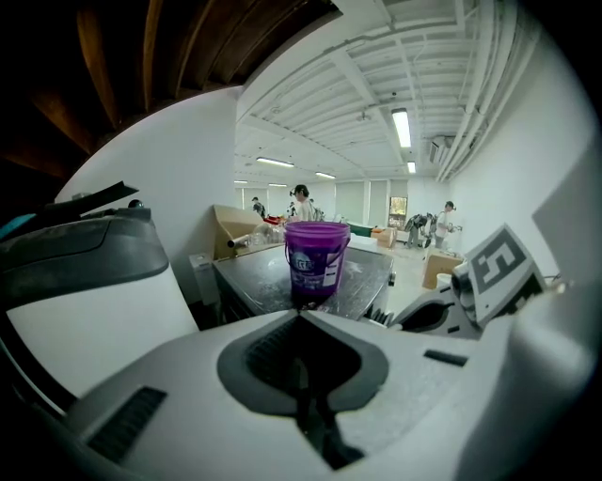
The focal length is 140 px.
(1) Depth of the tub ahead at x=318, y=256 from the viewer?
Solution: 294 millimeters.
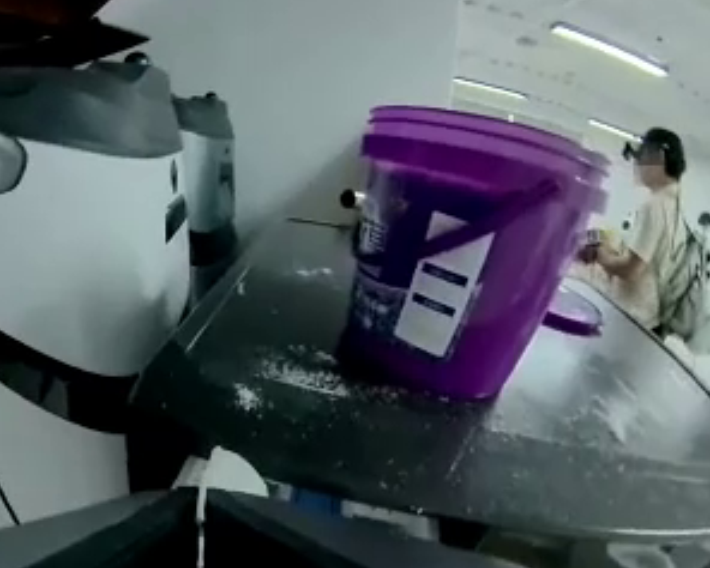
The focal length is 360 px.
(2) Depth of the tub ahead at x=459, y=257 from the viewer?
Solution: 213 millimeters.
